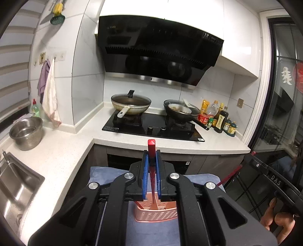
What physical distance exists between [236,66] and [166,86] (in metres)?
0.727

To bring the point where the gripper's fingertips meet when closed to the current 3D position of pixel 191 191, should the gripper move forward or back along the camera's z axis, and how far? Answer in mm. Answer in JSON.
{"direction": "back", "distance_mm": 69}

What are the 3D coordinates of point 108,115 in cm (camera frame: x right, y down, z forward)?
(-38.8, -6.3, 98.0)

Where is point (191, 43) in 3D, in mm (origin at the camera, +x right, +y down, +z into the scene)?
(271, -549, 633)

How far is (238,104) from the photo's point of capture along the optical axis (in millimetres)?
1032

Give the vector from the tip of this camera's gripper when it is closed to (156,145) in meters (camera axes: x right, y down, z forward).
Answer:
(0.027, 0.103, 0.576)

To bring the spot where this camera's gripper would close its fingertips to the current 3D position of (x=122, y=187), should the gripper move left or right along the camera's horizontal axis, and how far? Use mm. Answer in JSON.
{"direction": "left", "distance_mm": 19}

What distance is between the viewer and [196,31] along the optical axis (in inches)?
21.79

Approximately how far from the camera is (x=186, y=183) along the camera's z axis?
70 millimetres

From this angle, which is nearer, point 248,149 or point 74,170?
point 74,170

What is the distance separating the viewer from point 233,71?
98.2 centimetres

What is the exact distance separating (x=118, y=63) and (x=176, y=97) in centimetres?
67.3

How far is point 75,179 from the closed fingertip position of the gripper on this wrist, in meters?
0.557

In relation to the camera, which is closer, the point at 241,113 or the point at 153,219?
the point at 153,219

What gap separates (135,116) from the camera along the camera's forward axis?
953mm

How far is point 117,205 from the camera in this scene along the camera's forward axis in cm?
5.1

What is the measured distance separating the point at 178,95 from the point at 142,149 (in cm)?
73.1

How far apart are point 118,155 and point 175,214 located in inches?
20.56

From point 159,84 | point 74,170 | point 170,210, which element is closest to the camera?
point 170,210

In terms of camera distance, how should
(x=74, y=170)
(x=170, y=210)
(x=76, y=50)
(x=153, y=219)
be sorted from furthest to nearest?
1. (x=76, y=50)
2. (x=74, y=170)
3. (x=153, y=219)
4. (x=170, y=210)

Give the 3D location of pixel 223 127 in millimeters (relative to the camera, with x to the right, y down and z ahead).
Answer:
(803, 51, 1120)

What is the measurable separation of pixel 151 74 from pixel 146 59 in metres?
0.160

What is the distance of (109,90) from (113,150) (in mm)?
682

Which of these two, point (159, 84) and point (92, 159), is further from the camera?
point (159, 84)

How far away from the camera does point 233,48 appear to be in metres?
0.606

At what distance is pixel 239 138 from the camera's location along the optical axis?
3.168 feet

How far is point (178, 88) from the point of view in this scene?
114.2cm
